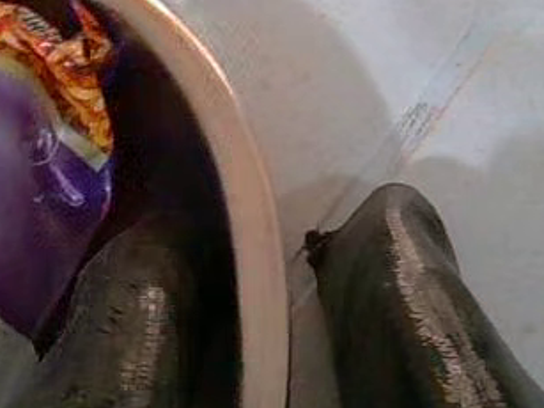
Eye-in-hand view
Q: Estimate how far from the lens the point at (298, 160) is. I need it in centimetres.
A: 11.9 cm
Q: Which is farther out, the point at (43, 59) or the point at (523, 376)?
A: The point at (43, 59)
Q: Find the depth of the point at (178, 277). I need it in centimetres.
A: 8.0 cm
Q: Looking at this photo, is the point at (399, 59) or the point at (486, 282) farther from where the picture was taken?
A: The point at (399, 59)
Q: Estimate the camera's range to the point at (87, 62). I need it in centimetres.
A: 10.8 cm
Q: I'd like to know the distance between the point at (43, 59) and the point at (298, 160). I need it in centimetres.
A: 4.3 cm
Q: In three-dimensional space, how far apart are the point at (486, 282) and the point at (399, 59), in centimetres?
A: 4.4 cm
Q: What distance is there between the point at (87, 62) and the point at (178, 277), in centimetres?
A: 4.5 cm
